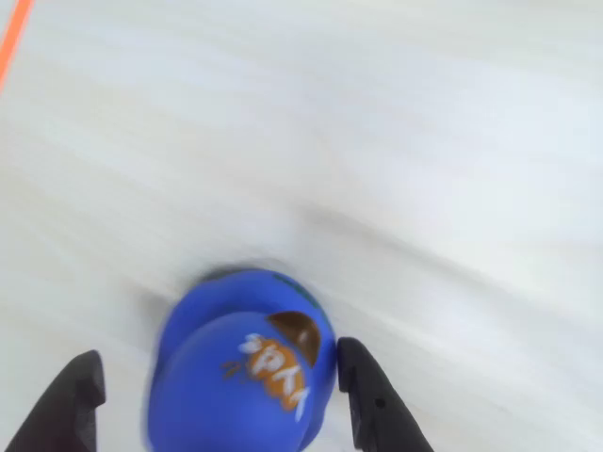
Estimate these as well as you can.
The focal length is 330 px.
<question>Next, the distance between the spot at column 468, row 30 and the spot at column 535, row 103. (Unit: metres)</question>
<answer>It's about 0.042m.</answer>
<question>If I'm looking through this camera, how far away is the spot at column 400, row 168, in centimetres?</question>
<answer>Somewhere near 13.6cm.</answer>
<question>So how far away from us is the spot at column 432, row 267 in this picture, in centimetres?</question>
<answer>Close to 12.8cm.</answer>
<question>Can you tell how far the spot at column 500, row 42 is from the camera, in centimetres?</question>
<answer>13.7cm, roughly.</answer>
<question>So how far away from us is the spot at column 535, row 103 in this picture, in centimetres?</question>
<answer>13.0cm from the camera.</answer>
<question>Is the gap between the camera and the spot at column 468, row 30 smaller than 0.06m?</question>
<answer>no</answer>
